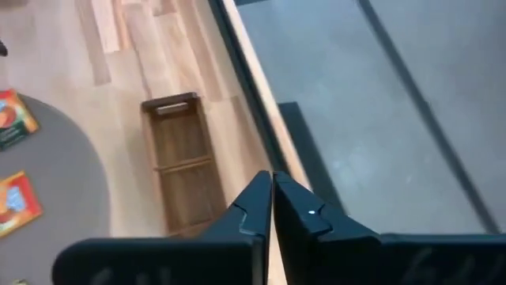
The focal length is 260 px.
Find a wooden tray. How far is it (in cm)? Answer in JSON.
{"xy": [183, 161], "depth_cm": 32.4}
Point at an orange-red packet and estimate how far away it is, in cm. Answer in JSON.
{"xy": [18, 123], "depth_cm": 34.5}
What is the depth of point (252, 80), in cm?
39.8
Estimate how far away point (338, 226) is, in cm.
6.2
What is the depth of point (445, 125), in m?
1.449
